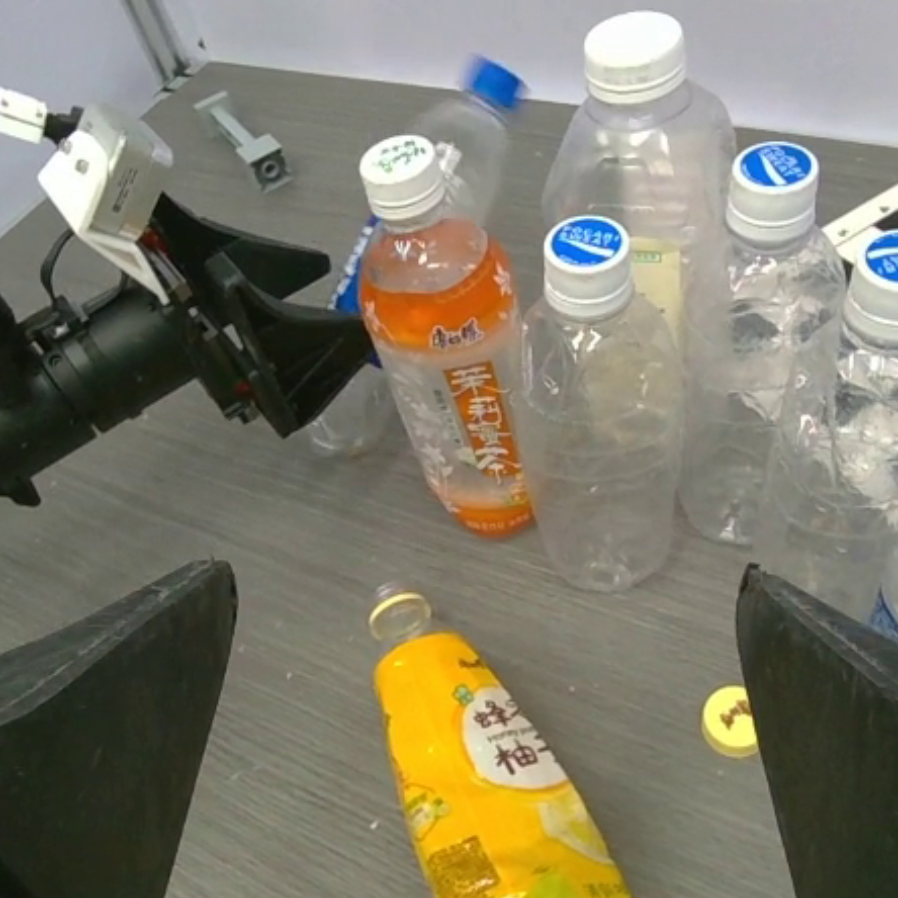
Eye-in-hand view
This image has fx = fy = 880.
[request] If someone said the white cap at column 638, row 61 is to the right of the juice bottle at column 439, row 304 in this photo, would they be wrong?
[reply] no
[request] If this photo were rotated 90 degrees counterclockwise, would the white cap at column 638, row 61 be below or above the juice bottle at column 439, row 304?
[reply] above
